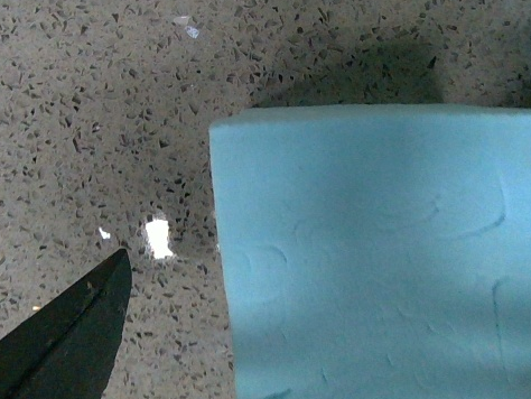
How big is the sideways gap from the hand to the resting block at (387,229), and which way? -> Maybe 1.2 centimetres to the right.
